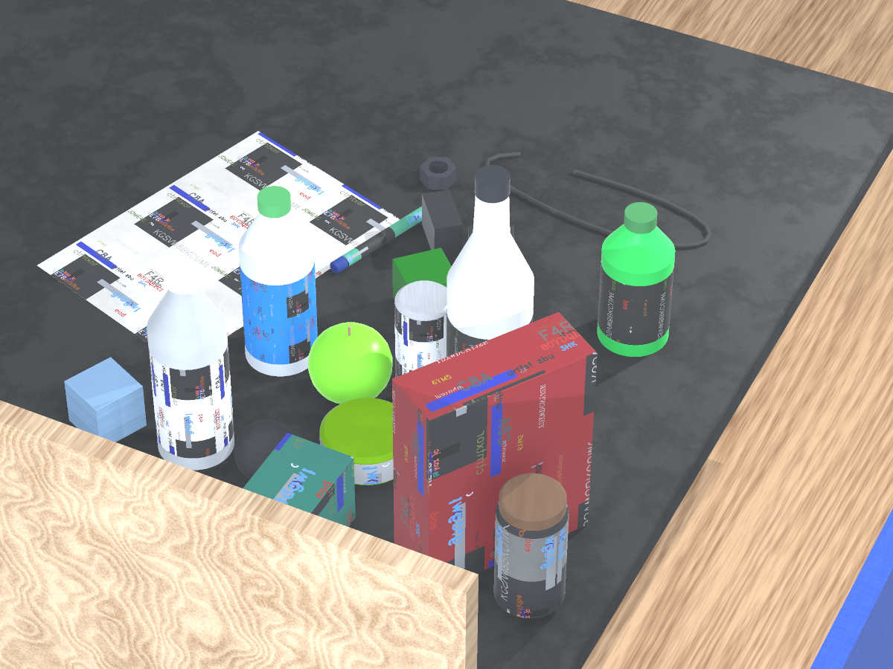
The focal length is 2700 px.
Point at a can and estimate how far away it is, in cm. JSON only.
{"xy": [362, 437], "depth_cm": 241.1}
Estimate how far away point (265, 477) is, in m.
2.314
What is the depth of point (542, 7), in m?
2.962
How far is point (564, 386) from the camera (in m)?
2.244
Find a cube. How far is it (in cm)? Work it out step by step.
Pixel: (106, 401)
Opposite edges: (88, 368), (123, 437)
Size in pixels = √((123 - 88)² + (437 - 368)²) = 77 px
True size ≈ 7.0 cm
Depth = focal length × true size / size in pixels = 2700 × 7.0 / 77 = 245.5 cm
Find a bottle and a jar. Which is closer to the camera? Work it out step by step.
Bottle: at (635, 285), depth ≈ 248.2 cm
Jar: at (530, 545), depth ≈ 223.0 cm
Comparison: 223.0 < 248.2
Answer: jar
